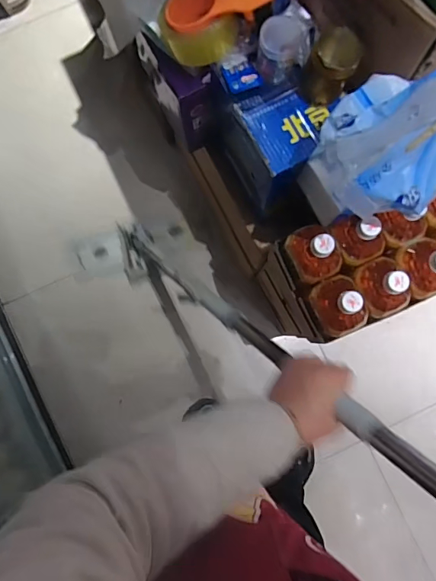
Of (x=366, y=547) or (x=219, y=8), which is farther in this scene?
(x=366, y=547)

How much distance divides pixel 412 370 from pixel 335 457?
34.9cm

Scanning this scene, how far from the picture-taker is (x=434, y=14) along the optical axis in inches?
17.91

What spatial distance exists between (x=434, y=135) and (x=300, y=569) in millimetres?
467

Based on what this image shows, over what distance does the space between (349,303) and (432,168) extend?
0.201 metres

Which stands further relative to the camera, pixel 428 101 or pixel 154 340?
pixel 154 340

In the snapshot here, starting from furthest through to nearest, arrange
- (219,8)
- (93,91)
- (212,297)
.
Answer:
1. (93,91)
2. (212,297)
3. (219,8)

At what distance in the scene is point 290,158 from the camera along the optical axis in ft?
2.017

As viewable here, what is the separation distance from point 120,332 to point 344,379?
2.784 ft

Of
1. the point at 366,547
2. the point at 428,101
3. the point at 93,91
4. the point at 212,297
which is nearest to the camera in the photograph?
the point at 428,101

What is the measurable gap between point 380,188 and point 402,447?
0.280m

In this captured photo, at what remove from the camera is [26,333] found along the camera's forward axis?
1.241 metres

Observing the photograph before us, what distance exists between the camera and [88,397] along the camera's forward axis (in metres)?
1.209

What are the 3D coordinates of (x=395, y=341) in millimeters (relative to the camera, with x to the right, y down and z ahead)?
(513, 147, 1238)

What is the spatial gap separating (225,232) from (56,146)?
1.831ft

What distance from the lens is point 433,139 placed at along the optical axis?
0.472 metres

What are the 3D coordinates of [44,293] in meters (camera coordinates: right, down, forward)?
(-0.506, 0.010, 1.248)

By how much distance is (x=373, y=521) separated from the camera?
3.775 ft

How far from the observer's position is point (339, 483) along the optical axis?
1155mm

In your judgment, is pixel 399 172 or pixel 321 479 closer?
pixel 399 172

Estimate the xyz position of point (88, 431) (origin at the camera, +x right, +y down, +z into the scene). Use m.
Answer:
(-0.360, 0.389, 1.184)

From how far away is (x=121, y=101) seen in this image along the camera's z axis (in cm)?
124.3

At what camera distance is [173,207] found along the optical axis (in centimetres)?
121.3
